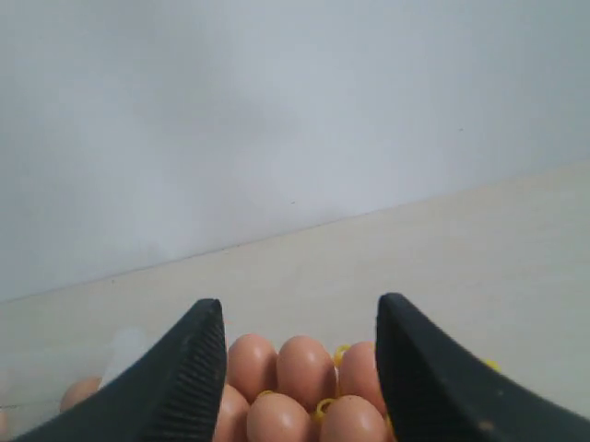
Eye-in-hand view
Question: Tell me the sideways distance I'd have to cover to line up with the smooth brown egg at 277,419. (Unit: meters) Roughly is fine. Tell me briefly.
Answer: 0.01m to the left, approximately.

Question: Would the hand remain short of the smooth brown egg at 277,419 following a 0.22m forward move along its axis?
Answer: No.

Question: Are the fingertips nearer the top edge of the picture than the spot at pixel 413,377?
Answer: Yes.

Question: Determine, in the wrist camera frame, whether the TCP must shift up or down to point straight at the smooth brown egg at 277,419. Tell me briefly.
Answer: Shift down, then it points at the smooth brown egg at 277,419.

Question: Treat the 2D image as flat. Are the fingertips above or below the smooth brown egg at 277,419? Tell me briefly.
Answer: In the 2D image, the fingertips are above the smooth brown egg at 277,419.

